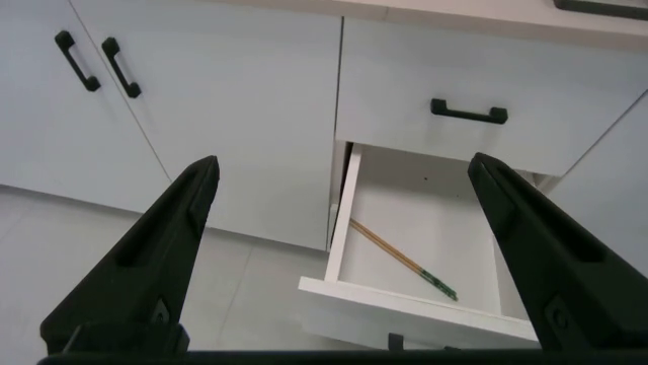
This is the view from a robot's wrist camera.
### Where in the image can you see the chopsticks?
(406, 261)

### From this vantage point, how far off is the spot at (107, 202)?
35.4 inches.

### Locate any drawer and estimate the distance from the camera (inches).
(415, 303), 14.6 inches

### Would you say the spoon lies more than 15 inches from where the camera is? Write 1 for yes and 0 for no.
No spoon in view.

